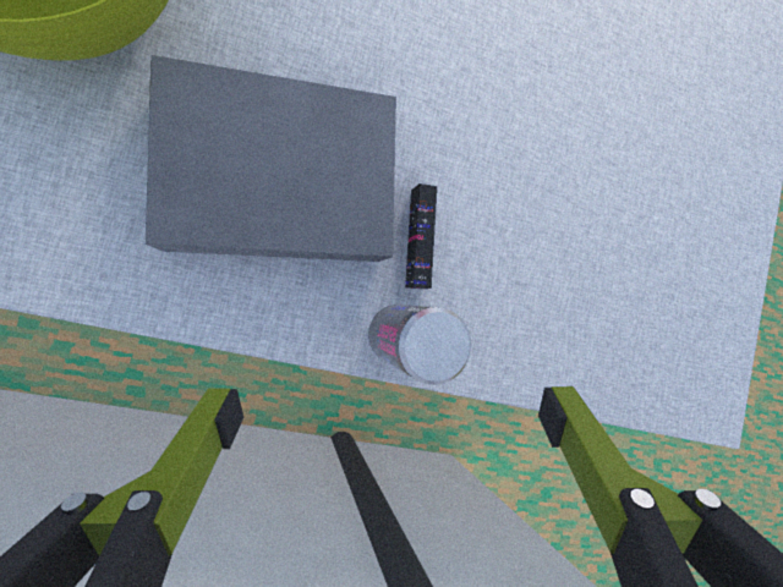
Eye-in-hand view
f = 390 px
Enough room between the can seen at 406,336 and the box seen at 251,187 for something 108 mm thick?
No.
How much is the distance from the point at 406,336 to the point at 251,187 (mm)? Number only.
192
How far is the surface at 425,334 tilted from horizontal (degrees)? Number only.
0
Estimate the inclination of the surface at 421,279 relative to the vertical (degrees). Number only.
90
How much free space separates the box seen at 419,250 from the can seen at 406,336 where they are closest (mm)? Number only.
20
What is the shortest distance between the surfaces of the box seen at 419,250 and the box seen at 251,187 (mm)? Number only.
32
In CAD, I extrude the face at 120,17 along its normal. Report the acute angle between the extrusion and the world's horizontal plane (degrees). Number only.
7
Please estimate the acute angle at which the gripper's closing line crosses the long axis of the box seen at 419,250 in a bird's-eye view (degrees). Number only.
86
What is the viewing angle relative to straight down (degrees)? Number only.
16
